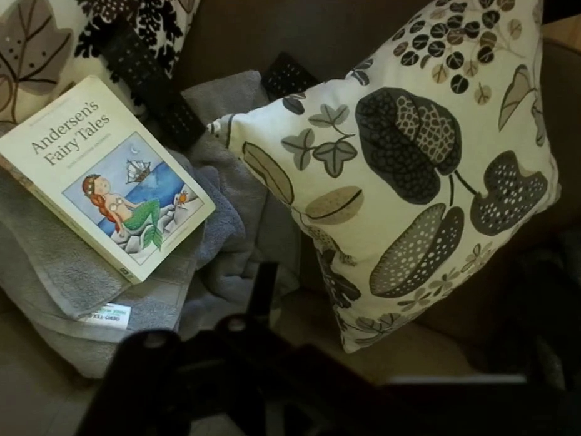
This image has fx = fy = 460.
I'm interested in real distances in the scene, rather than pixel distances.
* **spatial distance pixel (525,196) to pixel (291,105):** 12.8 inches.
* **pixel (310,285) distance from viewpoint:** 30.9 inches.
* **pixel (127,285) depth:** 20.8 inches.
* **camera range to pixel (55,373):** 20.6 inches.
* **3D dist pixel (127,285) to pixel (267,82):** 12.8 inches.
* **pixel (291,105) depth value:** 19.8 inches.
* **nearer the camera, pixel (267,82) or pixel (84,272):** Pixel (84,272).
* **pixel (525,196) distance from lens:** 22.7 inches.
